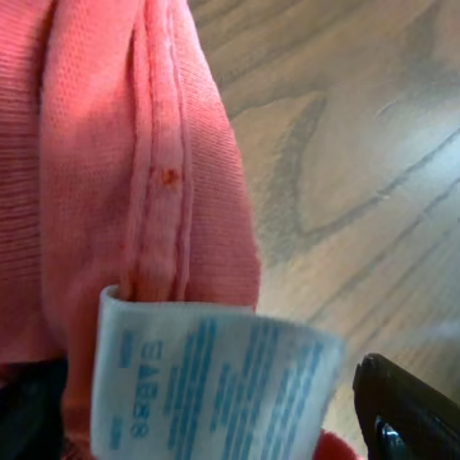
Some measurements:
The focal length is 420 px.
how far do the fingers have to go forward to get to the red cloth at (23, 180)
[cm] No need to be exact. ~2 centimetres
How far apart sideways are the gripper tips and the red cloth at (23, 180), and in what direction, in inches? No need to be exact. 2 inches to the left
